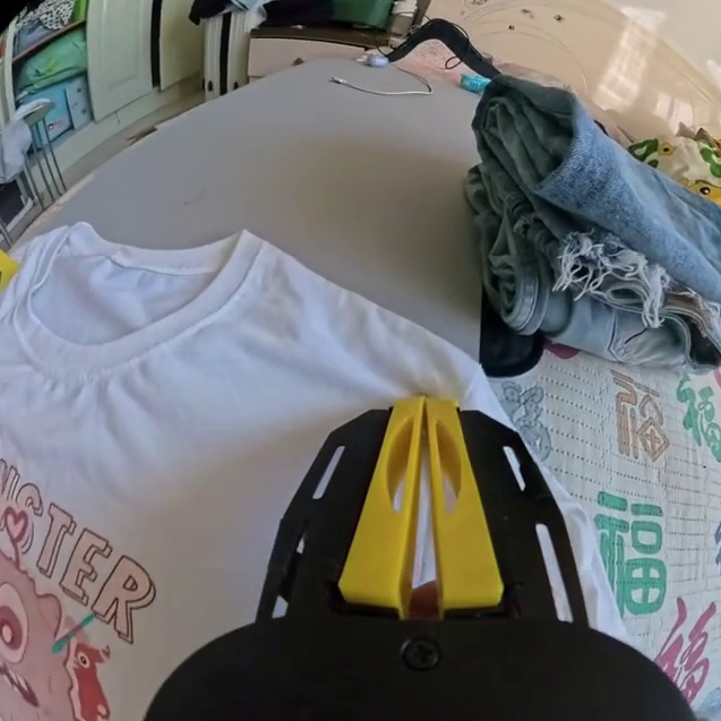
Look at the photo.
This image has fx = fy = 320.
Query: What's the range from the camera to point [589, 298]? No need to be exact.
Result: 8 inches.
Query: Would you say point [152, 344] sits under 12 inches away from the camera?
Result: Yep.
Query: If I'm looking through this camera, how far away is point [221, 458]? No need to be exact.
Result: 7 inches.
Query: For this photo, is point [614, 295] or point [547, 320] closer to the camera?
Result: Point [614, 295].
